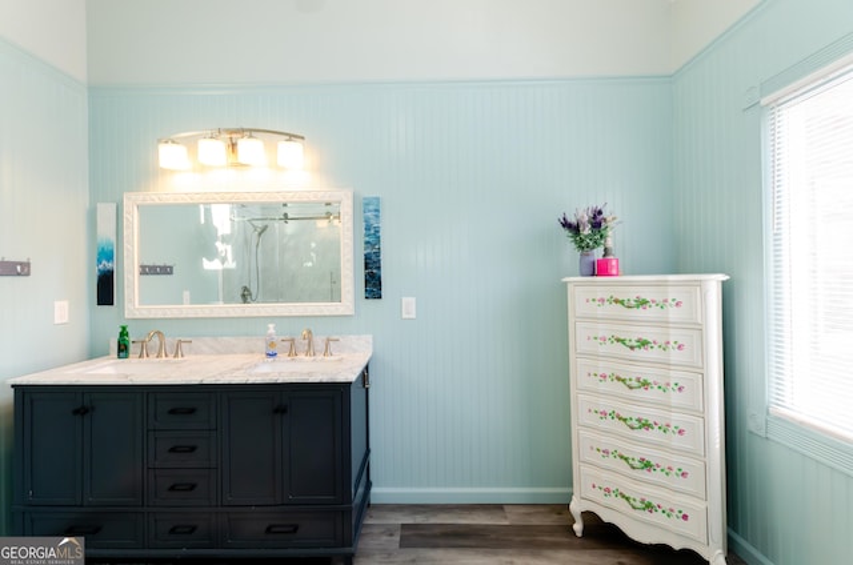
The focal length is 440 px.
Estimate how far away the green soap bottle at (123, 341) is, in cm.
255.7
